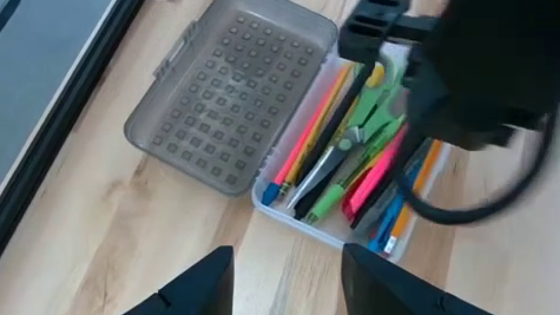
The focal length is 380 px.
Should the jaws be shifted right to match up with the school supplies near <353, 158>?
A) No
B) Yes
B) Yes

how far do the fingers have to go forward to get to the school supplies near <353, 158>
A) 43 centimetres
B) 8 centimetres
C) 14 centimetres
D) 25 centimetres
D) 25 centimetres

